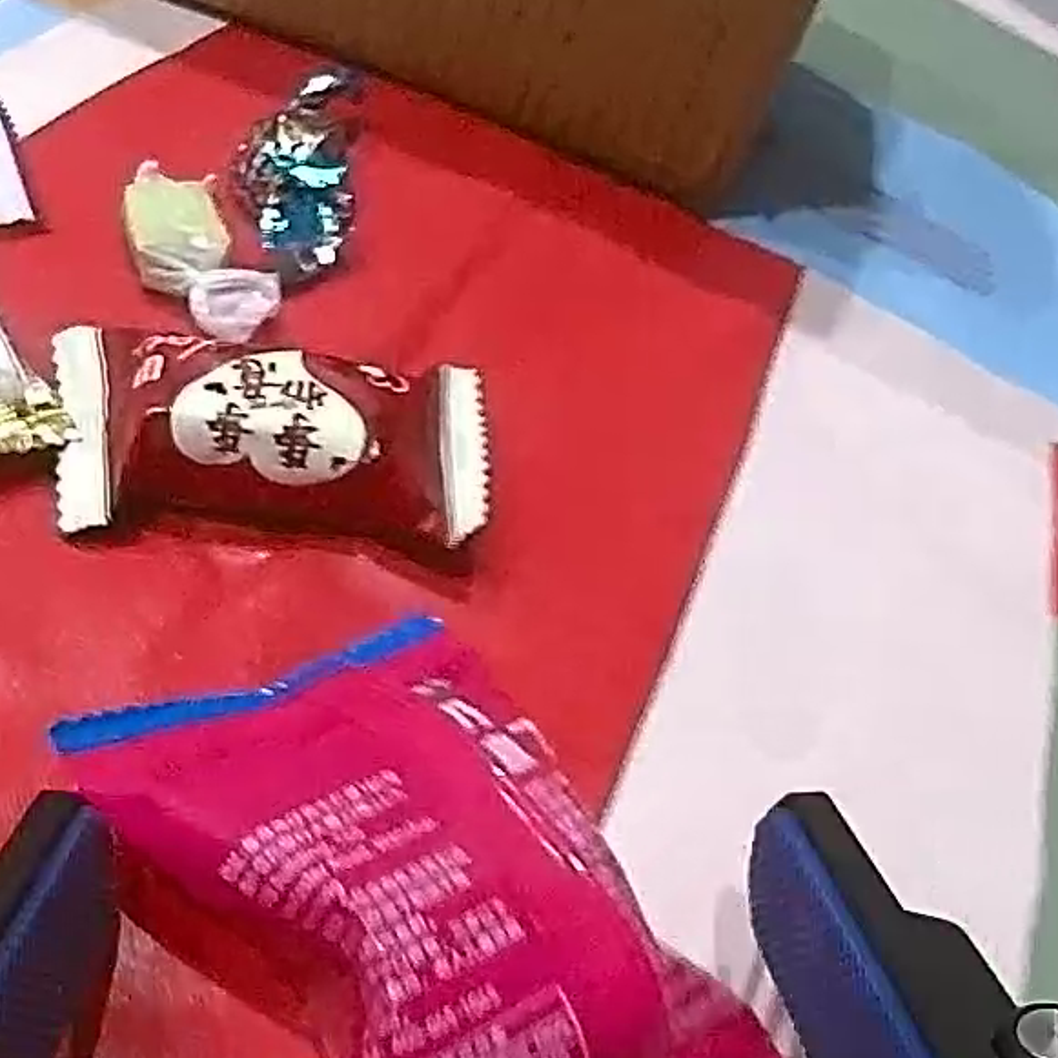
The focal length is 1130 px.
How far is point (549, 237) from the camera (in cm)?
23.5
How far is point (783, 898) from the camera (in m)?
0.108
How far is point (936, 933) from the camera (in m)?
0.088
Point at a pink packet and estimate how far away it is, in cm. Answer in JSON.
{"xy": [399, 844], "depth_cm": 11.2}
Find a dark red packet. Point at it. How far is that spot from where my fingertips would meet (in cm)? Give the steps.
Where the fingertips would meet: pixel (442, 810), depth ≈ 12.9 cm
Dark red packet: pixel (177, 425), depth ≈ 15.4 cm
Ahead = object depth - fingertip depth = 15.4 - 12.9 = 2.5 cm
Right of the fingertips ≈ -3.7 cm
Down from the fingertips ≈ -4.7 cm
Distance = sqrt(ahead^2 + right^2 + down^2) = sqrt(2.5^2 + (-3.7)^2 + (-4.7)^2) = 6.5 cm
